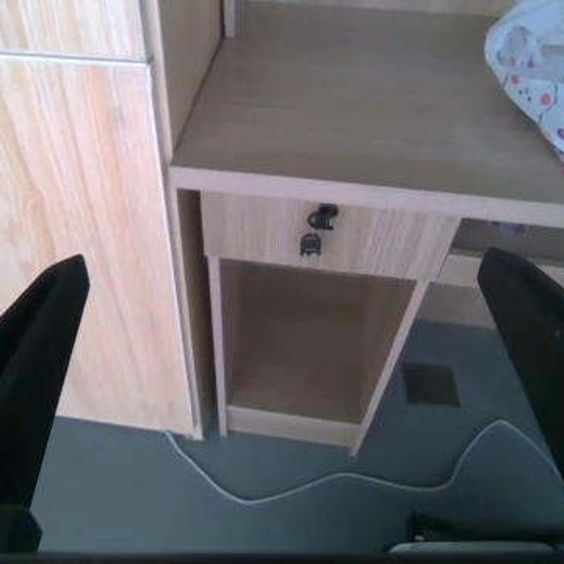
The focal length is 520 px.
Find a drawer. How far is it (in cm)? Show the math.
Pixel: (384, 242)
Edges: (204, 225), (449, 248)
Size in pixels = √((449 − 204)² + (248 − 225)²) = 246 px
True size ≈ 29.1 cm
Distance = focal length × true size / size in pixels = 520 × 29.1 / 246 = 61.5 cm
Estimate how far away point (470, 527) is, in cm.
100.3
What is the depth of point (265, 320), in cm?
116.5
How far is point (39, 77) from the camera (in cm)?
50.2
